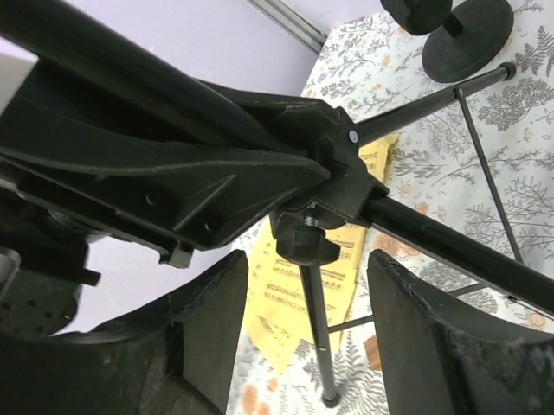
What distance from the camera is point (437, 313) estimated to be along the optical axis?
7.9 cm

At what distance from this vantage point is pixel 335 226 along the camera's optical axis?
16.5cm

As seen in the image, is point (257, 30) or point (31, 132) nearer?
point (31, 132)

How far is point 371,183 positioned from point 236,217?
64 millimetres

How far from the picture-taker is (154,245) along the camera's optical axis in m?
0.186

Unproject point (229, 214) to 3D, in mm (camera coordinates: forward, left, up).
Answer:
(178, 21, -3)

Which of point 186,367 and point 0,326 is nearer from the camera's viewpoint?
point 186,367

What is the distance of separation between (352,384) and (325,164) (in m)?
0.329

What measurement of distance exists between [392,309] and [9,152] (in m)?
0.138

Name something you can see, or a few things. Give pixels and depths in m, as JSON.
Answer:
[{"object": "black knob", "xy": [306, 242], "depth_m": 0.161}]

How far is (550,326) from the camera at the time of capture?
267 millimetres

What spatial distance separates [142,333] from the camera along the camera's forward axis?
71 millimetres

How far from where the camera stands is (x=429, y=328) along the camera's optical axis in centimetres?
7.2

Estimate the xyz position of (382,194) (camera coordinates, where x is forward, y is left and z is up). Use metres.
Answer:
(0.156, -0.045, 0.005)

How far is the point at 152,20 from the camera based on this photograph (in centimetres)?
66.1

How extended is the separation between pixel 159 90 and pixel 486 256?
137 millimetres

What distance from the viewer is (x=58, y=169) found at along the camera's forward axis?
0.149 metres

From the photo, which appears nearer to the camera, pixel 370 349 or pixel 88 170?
pixel 88 170
